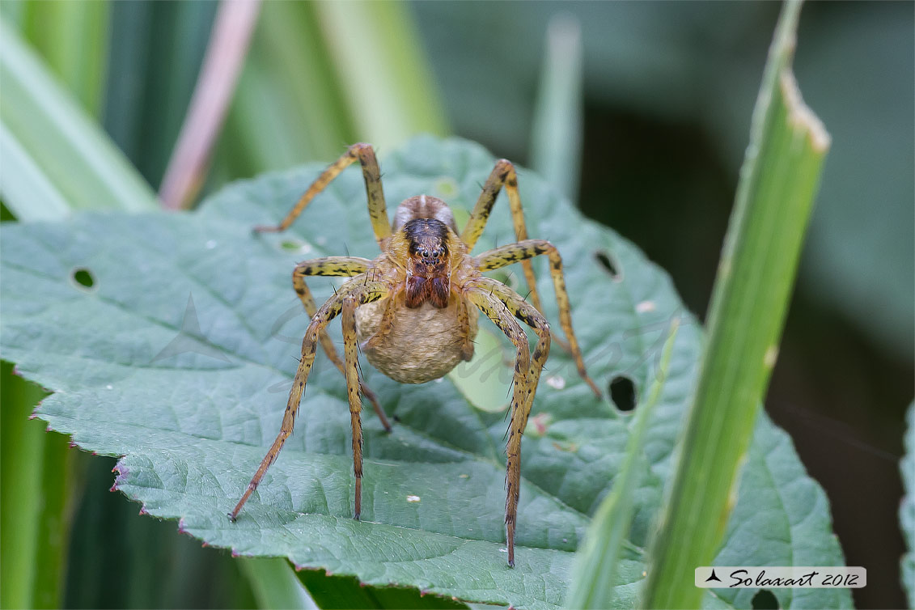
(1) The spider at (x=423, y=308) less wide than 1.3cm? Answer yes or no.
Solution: No
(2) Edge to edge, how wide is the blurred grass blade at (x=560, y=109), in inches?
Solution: 0.2in
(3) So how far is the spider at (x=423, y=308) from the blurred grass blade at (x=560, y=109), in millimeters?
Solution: 41mm
